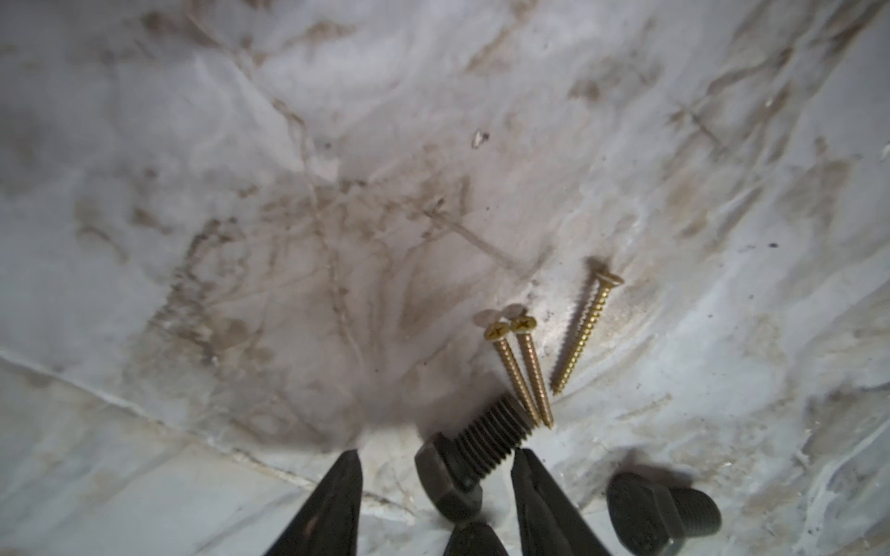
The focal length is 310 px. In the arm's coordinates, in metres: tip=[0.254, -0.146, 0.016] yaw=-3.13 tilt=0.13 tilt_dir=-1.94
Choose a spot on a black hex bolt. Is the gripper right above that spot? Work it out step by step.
Black hex bolt: pixel (452, 464)
Spot straight below the gripper: (436, 473)
Offset right in the picture ~ 0.005 m
Offset up in the picture ~ 0.006 m
Picture right, in the arm's axes = (cos(yaw), sin(yaw)) = (cos(-3.13), sin(-3.13)) = (-1.000, -0.012)
Picture up, in the arm's axes = (-sin(yaw), cos(yaw)) = (0.012, -1.000)
Move = offset right * picture right + offset up * picture up = 0.005 * (-1.000, -0.012) + 0.006 * (0.012, -1.000) = (-0.005, -0.006) m
New position = tip + move = (0.254, -0.146) + (-0.005, -0.006) = (0.249, -0.152) m
Distance to move = sqrt((-0.005)**2 + (-0.006)**2) = 0.008 m
Lined up (within 0.02 m)? 0.008 < 0.02, so yes
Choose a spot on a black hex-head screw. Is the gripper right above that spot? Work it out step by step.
Black hex-head screw: pixel (659, 516)
Spot straight below the gripper: (436, 473)
Offset right in the picture ~ 0.070 m
Offset up in the picture ~ -0.015 m
Picture right, in the arm's axes = (cos(yaw), sin(yaw)) = (cos(-3.13), sin(-3.13)) = (-1.000, -0.012)
Picture up, in the arm's axes = (-sin(yaw), cos(yaw)) = (0.012, -1.000)
Move = offset right * picture right + offset up * picture up = 0.070 * (-1.000, -0.012) + (-0.015) * (0.012, -1.000) = (-0.070, 0.014) m
New position = tip + move = (0.254, -0.146) + (-0.070, 0.014) = (0.184, -0.132) m
Distance to move = sqrt((-0.070)**2 + 0.014**2) = 0.071 m
Lined up (within 0.02 m)? 0.071 >= 0.02, so no
